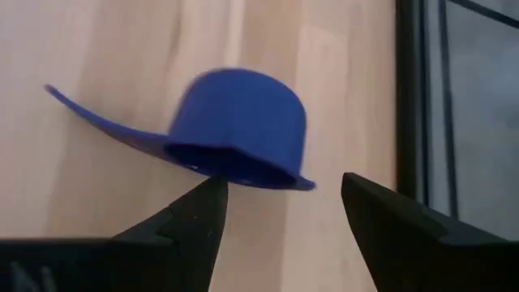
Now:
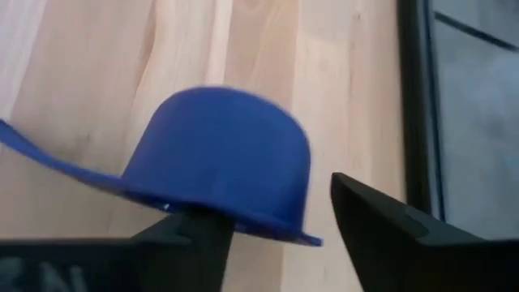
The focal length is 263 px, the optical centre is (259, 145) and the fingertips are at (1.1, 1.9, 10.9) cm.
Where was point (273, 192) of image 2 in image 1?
[277, 144]
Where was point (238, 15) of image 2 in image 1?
[251, 13]
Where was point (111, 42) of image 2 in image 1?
[146, 36]
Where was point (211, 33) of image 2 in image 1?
[227, 28]
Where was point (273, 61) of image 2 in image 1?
[280, 51]
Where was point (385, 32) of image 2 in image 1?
[383, 20]
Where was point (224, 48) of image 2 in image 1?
[238, 40]
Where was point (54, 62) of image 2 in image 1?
[104, 52]
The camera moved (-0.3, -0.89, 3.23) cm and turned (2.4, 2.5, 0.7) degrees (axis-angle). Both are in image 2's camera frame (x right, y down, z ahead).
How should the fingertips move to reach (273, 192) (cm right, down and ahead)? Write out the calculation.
Same point in image 1: (277, 144)
Lens distortion: small
With the camera's turn undone = (277, 144) rotated by (-2.4, -2.5, -0.7) degrees = (266, 155)
Disparity in y = 155 - 192 = -37 px
Pixels from centre = 155 - 145 = 10 px
Depth = (focal length * move down - pixels from centre * move ahead) / disparity = (263 * (-0.89) - 10 * 3.23) / (-37) = (-234.07 - 32.3) / (-37) = -266.37 / (-37) = 7.2 cm
Right of the camera = (x - centre x) * depth / focal length = (273 - 259) * 7.2 / 263 = 0.4 cm
Down from the camera = (y - centre y) * depth / focal length = (192 - 145) * 7.2 / 263 = 1.3 cm
From the fingertips = (right, down, depth) - fingertips = (0.4, 1.3, 7.2) - (1.1, 1.9, 10.9) = (-0.7, -0.6, -3.7) cm
Between the fingers? no
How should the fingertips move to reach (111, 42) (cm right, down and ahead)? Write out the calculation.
Same point in image 1: (146, 36)
Lens distortion: small
With the camera's turn undone = (146, 36) rotated by (-2.4, -2.5, -0.7) degrees = (133, 48)
Disparity in x = 133 - 111 = 22 px
Pixels from centre = 133 - 259 = -126 px
Depth = (focal length * move right - pixels from centre * move ahead) / disparity = (263 * (-0.3) - (-126) * 3.23) / 22 = (-78.9 - (-406.98)) / 22 = 328.08 / 22 = 14.9 cm
Right of the camera = (x - centre x) * depth / focal length = (111 - 259) * 14.9 / 263 = -8.4 cm
Down from the camera = (y - centre y) * depth / focal length = (42 - 145) * 14.9 / 263 = -5.8 cm
From the fingertips = (right, down, depth) - fingertips = (-8.4, -5.8, 14.9) - (1.1, 1.9, 10.9) = (-9.5, -7.7, 4.0) cm
Between the fingers? no
